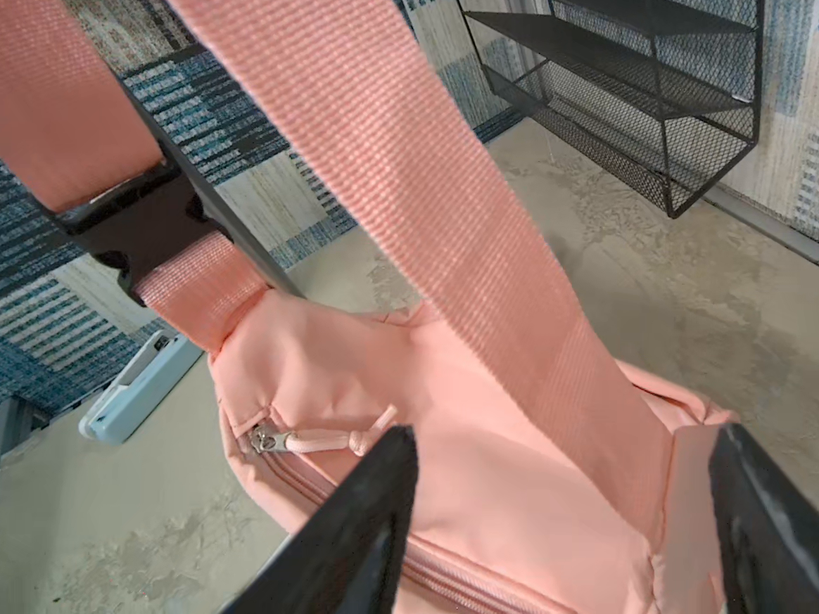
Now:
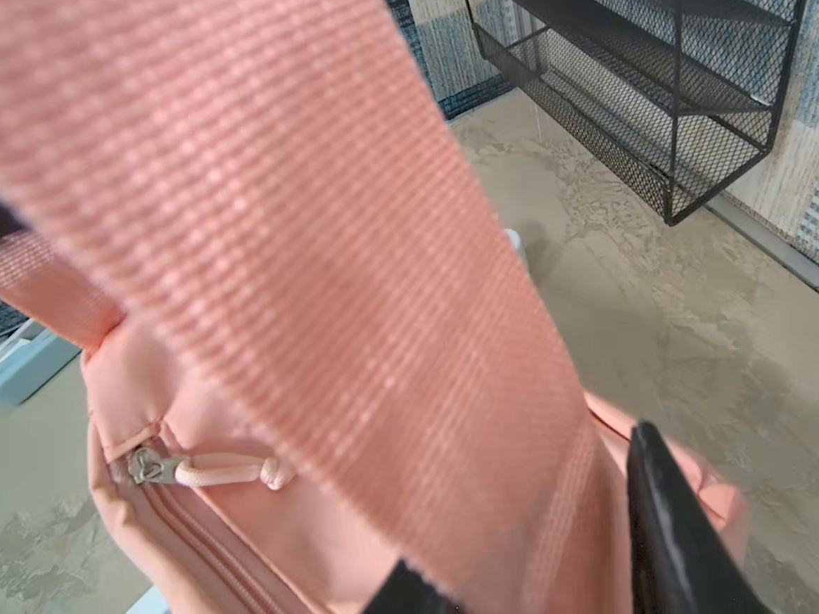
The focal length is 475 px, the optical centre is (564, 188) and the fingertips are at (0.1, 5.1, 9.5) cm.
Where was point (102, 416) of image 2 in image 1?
[228, 402]
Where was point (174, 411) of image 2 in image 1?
[278, 397]
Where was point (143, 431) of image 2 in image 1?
[259, 413]
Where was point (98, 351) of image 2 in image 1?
[220, 353]
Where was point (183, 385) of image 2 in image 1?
[283, 376]
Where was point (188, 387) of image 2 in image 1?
[288, 378]
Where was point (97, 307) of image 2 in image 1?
[217, 318]
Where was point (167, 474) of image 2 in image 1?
[280, 444]
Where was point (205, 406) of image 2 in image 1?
[301, 394]
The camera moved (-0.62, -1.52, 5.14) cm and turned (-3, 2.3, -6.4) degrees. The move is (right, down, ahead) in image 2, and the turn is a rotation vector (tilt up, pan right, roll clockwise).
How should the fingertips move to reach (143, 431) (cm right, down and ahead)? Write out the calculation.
Match in image 1: (259, 413)
Lens distortion: small
Corrected for the turn = (259, 413) rotated by (3, -2.3, 6.4) degrees = (216, 353)
Disparity in y = 353 − 431 = -78 px
Pixels from centre = 353 − 188 = 165 px
Depth = (focal length × move down − pixels from centre × move ahead) / disparity = (475 × (-1.52) − 165 × 5.14) / (-78) = (-722 − 848.1) / (-78) = -1570.1 / (-78) = 20.1 cm
Right of the camera ≈ -17.8 cm
Down from the camera ≈ 9.6 cm
Offset = (right, down, depth) − fingertips = (-17.8, 9.6, 20.1) − (0.1, 5.1, 9.5) = (-17.9, 4.5, 10.6) cm
Between the fingers? no
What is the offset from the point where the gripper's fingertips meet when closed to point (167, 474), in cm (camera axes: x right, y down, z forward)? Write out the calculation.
Match in image 1: (280, 444)
Lens distortion: small
Corrected for the turn = (280, 444) rotated by (3, -2.3, 6.4) degrees = (235, 385)
Disparity in y = 385 − 474 = -89 px
Pixels from centre = 385 − 188 = 197 px
Depth = (focal length × move down − pixels from centre × move ahead) / disparity = (475 × (-1.52) − 197 × 5.14) / (-89) = (-722 − 1012.58) / (-89) = -1734.58 / (-89) = 19.5 cm
Right of the camera ≈ -16.3 cm
Down from the camera ≈ 11.0 cm
Offset = (right, down, depth) − fingertips = (-16.3, 11.0, 19.5) − (0.1, 5.1, 9.5) = (-16.4, 5.9, 10.0) cm
Between the fingers? no
